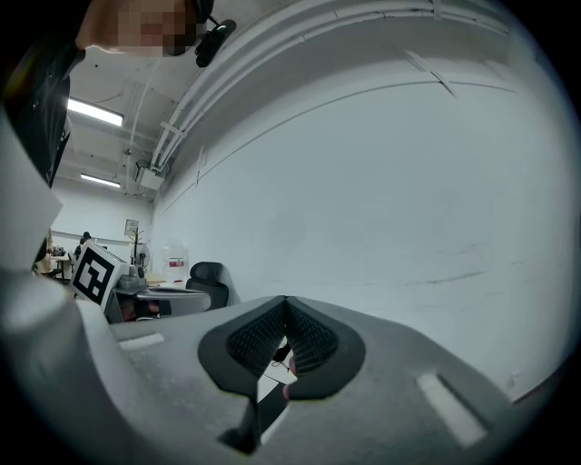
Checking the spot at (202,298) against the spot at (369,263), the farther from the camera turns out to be the spot at (369,263).
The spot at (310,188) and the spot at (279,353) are 79.3 centimetres apart.
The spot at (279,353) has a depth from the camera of 46.9 centimetres.
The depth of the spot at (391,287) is 44.7 centimetres.
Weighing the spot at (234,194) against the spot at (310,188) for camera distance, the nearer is the spot at (310,188).
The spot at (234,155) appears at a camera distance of 114.7 centimetres.
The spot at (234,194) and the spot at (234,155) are 43.2 centimetres apart.
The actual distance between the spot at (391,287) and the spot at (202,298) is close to 61.8 centimetres.
